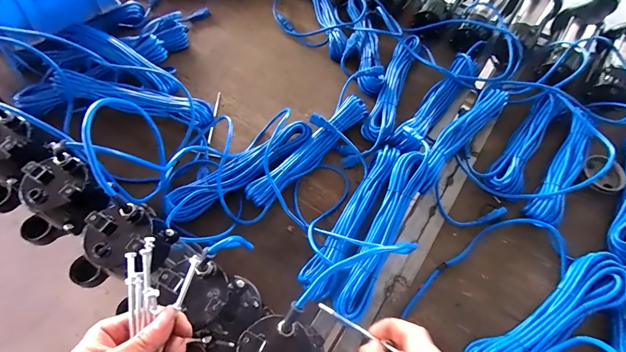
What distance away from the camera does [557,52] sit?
2.775 feet

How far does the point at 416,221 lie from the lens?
69.1cm

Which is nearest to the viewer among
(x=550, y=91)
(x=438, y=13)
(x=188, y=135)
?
(x=188, y=135)

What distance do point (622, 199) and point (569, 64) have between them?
1.168 feet

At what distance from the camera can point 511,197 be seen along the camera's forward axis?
2.309ft

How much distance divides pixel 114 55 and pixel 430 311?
929mm

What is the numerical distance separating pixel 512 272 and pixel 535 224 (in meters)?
0.113

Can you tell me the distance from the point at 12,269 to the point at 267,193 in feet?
5.179

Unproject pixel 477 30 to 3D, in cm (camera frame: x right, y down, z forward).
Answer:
(43.2, -38.3, 86.7)

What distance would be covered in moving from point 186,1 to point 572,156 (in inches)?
43.52

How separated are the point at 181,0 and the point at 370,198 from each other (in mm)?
838

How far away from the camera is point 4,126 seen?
48.1cm

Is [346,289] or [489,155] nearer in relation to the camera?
[346,289]

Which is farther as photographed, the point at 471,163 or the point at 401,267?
the point at 471,163

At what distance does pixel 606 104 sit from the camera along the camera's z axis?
817mm

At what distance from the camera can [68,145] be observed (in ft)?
1.386

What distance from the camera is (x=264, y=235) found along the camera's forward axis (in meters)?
0.662

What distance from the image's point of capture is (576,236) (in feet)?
2.372

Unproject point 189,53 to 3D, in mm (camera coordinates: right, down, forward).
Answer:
(-347, -344, 924)

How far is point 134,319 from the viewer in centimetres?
28.9

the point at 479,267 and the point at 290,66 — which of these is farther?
the point at 290,66

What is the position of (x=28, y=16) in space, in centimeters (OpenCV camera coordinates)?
(-65.6, -36.9, 76.0)

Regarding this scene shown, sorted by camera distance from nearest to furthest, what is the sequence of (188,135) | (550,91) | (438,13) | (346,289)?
(346,289), (188,135), (550,91), (438,13)
